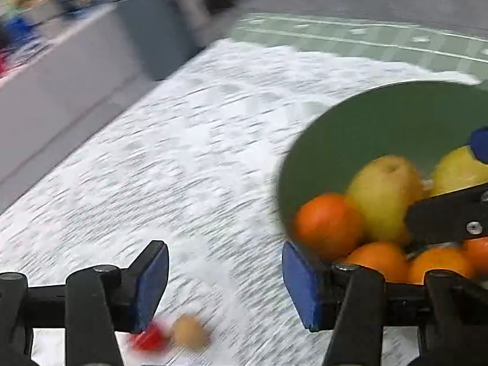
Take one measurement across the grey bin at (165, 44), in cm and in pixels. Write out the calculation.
Physical size ≈ 21.6 cm
Opposite edges: (128, 34), (180, 10)
Apparent size = √((180 − 128)² + (34 − 10)²) = 57 px
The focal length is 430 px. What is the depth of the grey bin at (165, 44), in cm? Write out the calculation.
Distance = focal length × physical size ÷ apparent size = 430 × 21.6 ÷ 57 = 162.9 cm
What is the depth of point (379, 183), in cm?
26.2
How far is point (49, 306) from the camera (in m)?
0.092
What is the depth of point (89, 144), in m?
0.572
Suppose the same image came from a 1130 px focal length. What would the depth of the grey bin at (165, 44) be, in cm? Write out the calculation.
Distance = focal length × physical size ÷ apparent size = 1130 × 21.6 ÷ 57 = 428.2 cm
